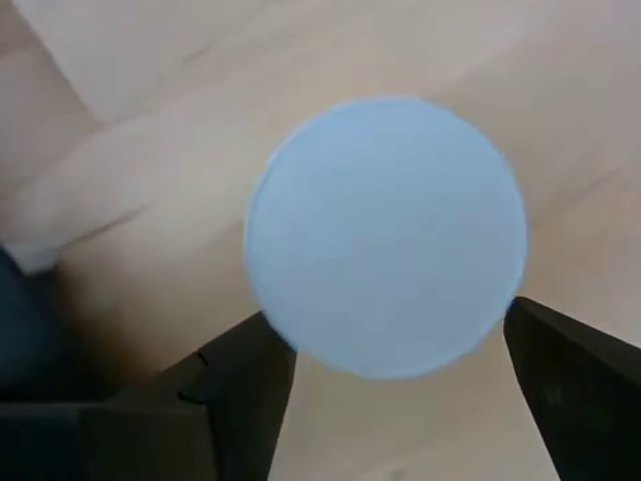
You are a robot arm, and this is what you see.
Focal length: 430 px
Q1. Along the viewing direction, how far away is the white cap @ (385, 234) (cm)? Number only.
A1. 6.4

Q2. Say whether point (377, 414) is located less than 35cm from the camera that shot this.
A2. Yes

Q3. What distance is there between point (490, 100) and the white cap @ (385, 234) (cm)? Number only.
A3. 7.5

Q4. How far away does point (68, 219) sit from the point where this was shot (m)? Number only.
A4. 0.138

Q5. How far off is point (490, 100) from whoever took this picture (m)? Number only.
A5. 0.117

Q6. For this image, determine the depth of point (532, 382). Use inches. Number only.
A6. 3.3

